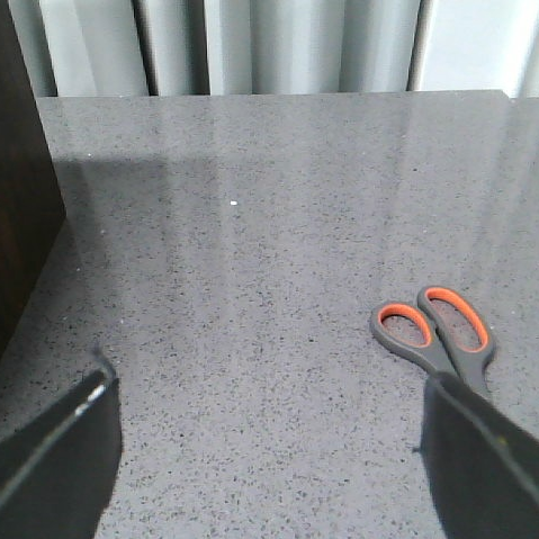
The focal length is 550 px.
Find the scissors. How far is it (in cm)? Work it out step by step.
Position in the image: (440, 353)
Endpoints: (391, 303), (490, 360)
Size in pixels = sqrt((490 - 391)**2 + (360 - 303)**2) = 114 px
True size ~ 7.5 cm
Depth = focal length * true size / size in pixels = 550 * 7.5 / 114 = 36.2 cm
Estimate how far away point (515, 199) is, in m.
0.523
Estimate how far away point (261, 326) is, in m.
0.394
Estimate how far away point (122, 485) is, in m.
0.302
